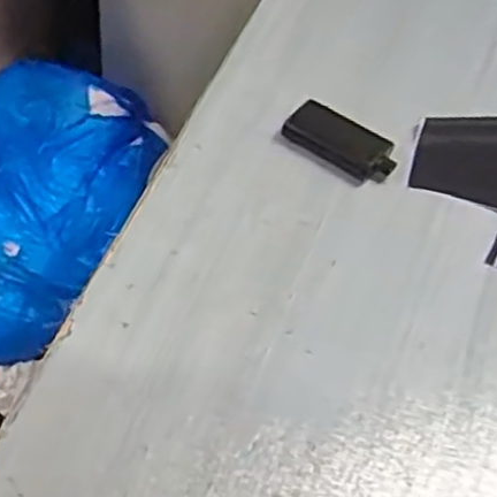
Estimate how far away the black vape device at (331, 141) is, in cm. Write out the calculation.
Edges: (291, 115), (393, 170)
Actual size: about 9.9 cm
Apparent size = sqrt((393 - 291)^2 + (170 - 115)^2) = 116 px
Focal length: about 810 px
Distance from the camera = focal length * actual size / apparent size = 810 * 9.9 / 116 = 69.1 cm
